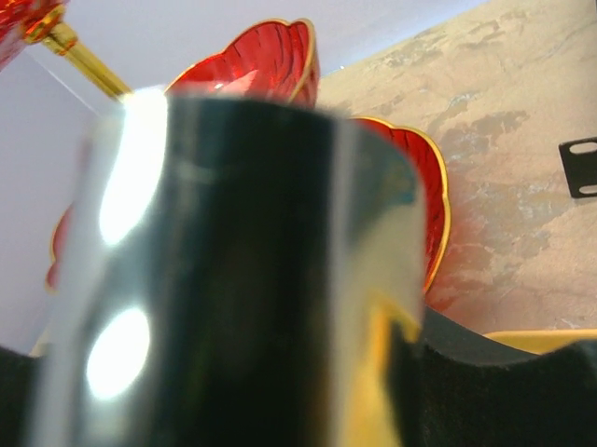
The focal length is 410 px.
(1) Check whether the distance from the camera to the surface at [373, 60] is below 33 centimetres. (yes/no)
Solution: No
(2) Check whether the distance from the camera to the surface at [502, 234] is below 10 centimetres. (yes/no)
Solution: No
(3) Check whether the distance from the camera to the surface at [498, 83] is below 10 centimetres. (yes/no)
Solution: No
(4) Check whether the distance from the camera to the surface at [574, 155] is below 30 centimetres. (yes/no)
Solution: Yes
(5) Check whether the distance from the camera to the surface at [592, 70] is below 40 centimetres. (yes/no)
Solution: Yes
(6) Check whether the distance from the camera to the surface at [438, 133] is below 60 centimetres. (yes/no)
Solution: Yes
